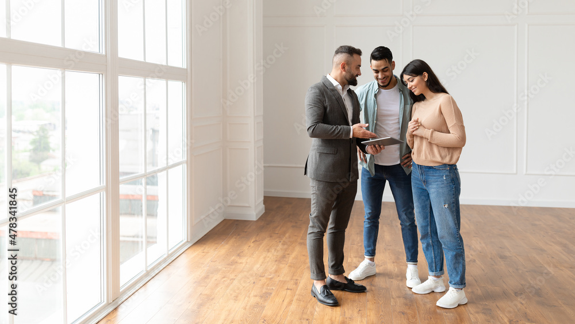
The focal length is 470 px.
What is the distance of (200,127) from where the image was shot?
4.26m

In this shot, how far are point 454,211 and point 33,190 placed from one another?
2.17 meters

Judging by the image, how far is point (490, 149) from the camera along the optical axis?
575 centimetres

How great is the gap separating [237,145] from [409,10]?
9.12 ft

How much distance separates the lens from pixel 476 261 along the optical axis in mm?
3635

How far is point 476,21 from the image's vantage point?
5637 millimetres

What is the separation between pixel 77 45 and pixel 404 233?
2279 mm

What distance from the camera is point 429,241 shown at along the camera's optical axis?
9.53 ft

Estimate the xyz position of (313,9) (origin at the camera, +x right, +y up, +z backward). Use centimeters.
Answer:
(33, 194, -594)

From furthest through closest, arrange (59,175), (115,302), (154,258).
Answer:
(154,258) → (115,302) → (59,175)

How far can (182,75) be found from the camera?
382cm

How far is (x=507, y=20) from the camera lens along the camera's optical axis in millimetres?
5594

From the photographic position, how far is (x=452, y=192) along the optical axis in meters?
2.64

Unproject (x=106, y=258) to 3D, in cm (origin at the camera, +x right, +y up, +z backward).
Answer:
(-104, -55, -268)

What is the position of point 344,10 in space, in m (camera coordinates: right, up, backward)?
(0.71, 1.91, -5.88)

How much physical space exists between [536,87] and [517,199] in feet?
4.51

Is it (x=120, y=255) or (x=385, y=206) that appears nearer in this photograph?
(x=120, y=255)

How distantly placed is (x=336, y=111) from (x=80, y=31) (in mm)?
1426

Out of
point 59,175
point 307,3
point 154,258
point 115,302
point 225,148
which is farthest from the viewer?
point 307,3

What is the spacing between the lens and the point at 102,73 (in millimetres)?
2600

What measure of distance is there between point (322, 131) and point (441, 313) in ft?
4.10

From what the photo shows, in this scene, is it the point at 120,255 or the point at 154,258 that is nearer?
the point at 120,255

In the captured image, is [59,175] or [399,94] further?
[399,94]
